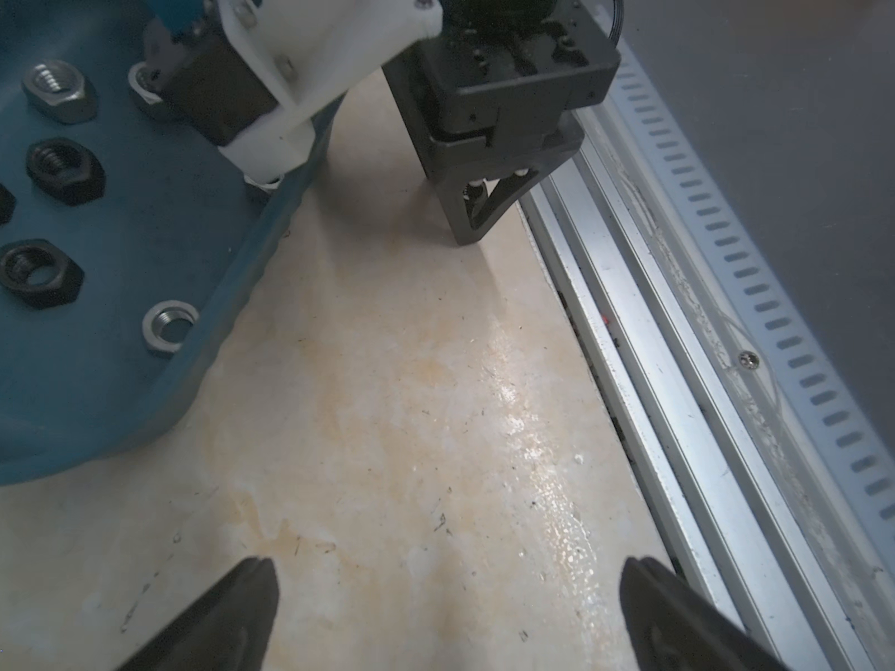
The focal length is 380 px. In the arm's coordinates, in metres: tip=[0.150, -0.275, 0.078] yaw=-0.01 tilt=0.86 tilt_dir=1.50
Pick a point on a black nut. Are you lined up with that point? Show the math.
Black nut: pixel (23, 257)
Where the gripper would land, going straight down: (426, 550)
Offset right in the picture ≈ -0.187 m
Offset up in the picture ≈ 0.117 m
Picture right, in the arm's axes = (cos(yaw), sin(yaw)) = (cos(-0.01), sin(-0.01)) = (1.000, -0.010)
Picture up, in the arm's axes = (-sin(yaw), cos(yaw)) = (0.010, 1.000)
Move = offset right × picture right + offset up × picture up = -0.187 × (1.000, -0.010) + 0.117 × (0.010, 1.000) = (-0.186, 0.119) m
Goal = tip + move = (0.150, -0.275) + (-0.186, 0.119) = (-0.036, -0.156) m
Distance to move = √((-0.186)² + 0.119²) = 0.221 m
Lined up (within 0.02 m)? 0.221 ≥ 0.02, so no
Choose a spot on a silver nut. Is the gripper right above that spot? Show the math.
Silver nut: pixel (57, 87)
Where the gripper would land, going straight down: (426, 550)
Offset right in the picture ≈ -0.198 m
Offset up in the picture ≈ 0.212 m
Picture right, in the arm's axes = (cos(yaw), sin(yaw)) = (cos(-0.01), sin(-0.01)) = (1.000, -0.010)
Picture up, in the arm's axes = (-sin(yaw), cos(yaw)) = (0.010, 1.000)
Move = offset right × picture right + offset up × picture up = -0.198 × (1.000, -0.010) + 0.212 × (0.010, 1.000) = (-0.196, 0.214) m
Goal = tip + move = (0.150, -0.275) + (-0.196, 0.214) = (-0.046, -0.061) m
Distance to move = √((-0.196)² + 0.214²) = 0.290 m
Lined up (within 0.02 m)? 0.290 ≥ 0.02, so no
